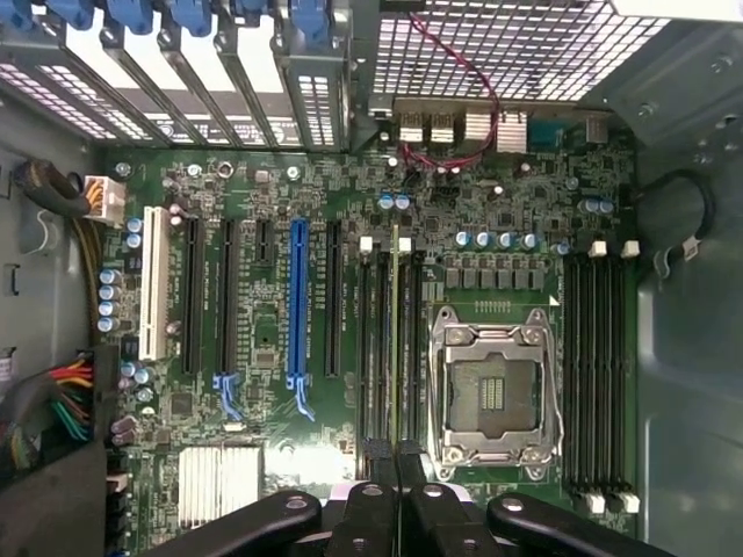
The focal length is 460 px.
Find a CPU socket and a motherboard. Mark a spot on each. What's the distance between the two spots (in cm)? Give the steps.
CPU socket: pixel (493, 412), depth ≈ 27.1 cm
Motherboard: pixel (303, 306), depth ≈ 26.8 cm
Offset in the image plane ≈ 12.9 cm
Depth offset = 27.1 − 26.8 = 0.3 cm
Total distance = √(offset in the image plane² + depth offset²) = √(12.9² + 0.3²) = 12.9 cm
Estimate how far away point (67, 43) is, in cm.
16.4
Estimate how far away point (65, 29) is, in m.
0.162
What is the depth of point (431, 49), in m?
0.197
